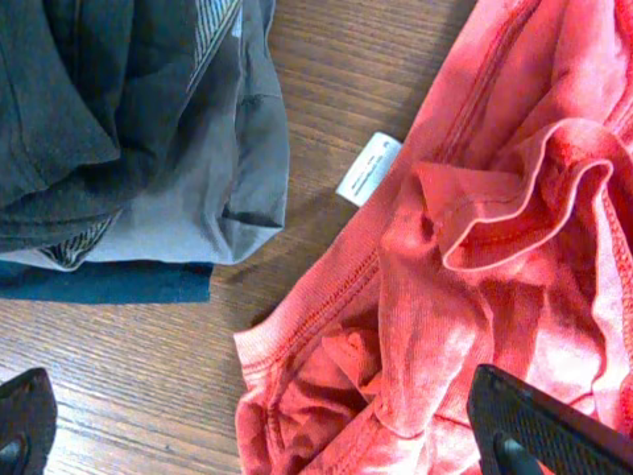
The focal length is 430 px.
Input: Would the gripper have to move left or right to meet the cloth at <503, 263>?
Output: right
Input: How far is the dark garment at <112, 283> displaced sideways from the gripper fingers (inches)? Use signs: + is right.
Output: -2.4
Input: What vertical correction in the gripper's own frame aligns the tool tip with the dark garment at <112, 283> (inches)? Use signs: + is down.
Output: 0.9
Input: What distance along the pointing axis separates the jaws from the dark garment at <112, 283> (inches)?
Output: 3.1
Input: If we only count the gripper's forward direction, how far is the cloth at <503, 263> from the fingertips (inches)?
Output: 2.2
